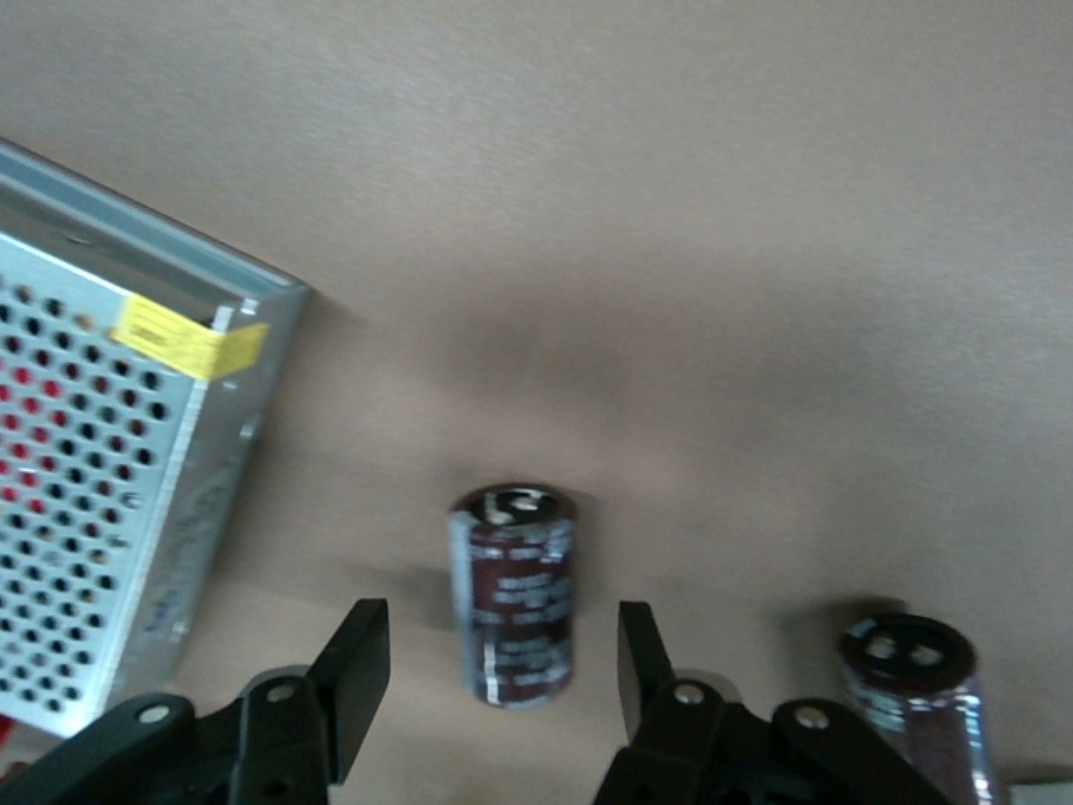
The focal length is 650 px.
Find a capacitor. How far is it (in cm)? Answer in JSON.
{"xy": [512, 529], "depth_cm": 14.1}
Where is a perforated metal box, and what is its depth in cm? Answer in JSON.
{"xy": [146, 334], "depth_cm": 12.2}
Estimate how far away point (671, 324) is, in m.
0.154
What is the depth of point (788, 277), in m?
0.150
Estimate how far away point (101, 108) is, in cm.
14.8
